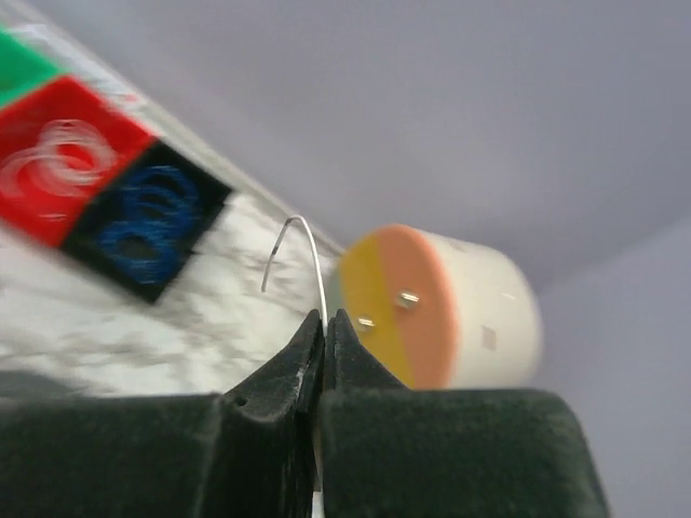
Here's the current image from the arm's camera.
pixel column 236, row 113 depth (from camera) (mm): 633
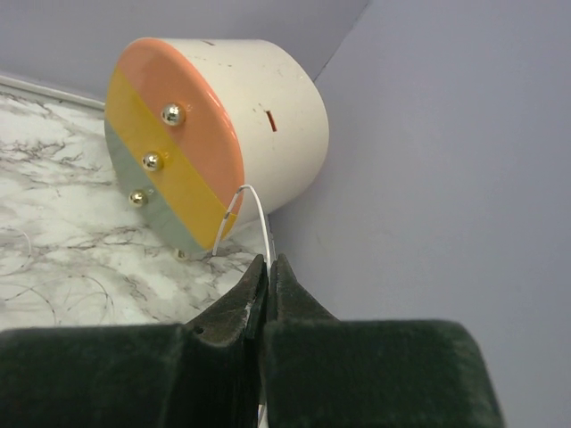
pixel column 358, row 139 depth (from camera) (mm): 494
